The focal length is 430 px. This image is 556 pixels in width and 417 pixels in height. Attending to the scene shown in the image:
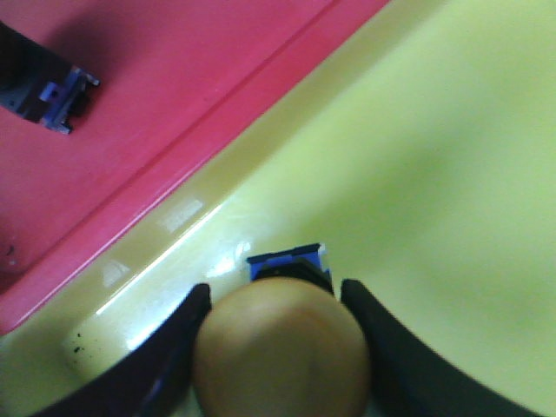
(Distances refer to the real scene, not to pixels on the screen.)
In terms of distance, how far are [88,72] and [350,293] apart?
170mm

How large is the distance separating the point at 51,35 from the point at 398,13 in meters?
0.16

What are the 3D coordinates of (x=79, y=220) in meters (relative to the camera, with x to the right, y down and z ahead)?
(-0.093, 0.010, 0.204)

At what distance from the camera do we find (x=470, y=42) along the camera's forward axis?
20.3 cm

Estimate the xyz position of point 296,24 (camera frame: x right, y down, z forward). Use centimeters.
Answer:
(1.0, -8.3, 20.4)

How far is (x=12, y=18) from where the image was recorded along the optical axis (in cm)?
21.2

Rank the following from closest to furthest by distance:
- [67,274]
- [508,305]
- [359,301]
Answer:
1. [359,301]
2. [67,274]
3. [508,305]

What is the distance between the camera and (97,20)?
20.9cm

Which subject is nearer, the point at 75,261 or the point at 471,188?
the point at 75,261

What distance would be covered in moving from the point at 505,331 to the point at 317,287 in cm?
14.0

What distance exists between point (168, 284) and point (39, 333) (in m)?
0.06

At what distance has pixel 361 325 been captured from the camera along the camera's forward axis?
90mm

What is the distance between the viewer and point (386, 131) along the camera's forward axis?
0.657 ft

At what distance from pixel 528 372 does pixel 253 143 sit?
15.7cm

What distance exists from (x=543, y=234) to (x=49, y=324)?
0.22 meters

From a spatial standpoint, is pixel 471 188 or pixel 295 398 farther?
pixel 471 188

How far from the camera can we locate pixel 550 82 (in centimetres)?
19.9

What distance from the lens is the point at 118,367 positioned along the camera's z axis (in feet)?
0.24

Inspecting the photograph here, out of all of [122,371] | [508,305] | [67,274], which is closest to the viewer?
[122,371]

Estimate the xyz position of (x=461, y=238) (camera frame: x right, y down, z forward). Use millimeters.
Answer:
(84, 18, 194)

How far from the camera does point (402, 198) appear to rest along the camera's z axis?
197 mm

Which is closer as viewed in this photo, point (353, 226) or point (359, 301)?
point (359, 301)

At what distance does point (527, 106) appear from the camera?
0.20 m
